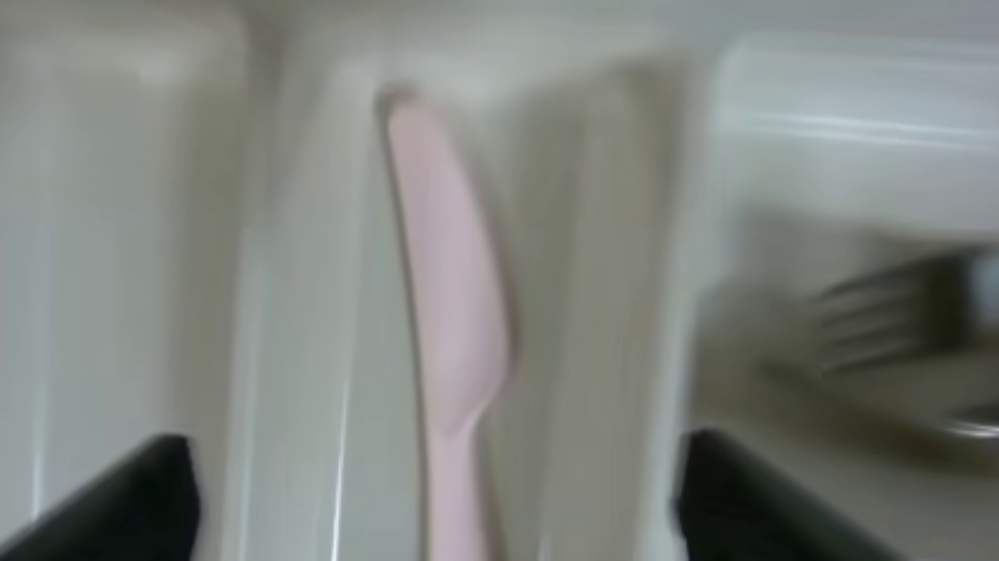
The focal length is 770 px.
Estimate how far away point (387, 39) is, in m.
0.17
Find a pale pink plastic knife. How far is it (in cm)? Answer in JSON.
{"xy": [460, 318], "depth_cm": 19.2}
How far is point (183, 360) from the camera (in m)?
0.20
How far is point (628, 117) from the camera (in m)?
0.17
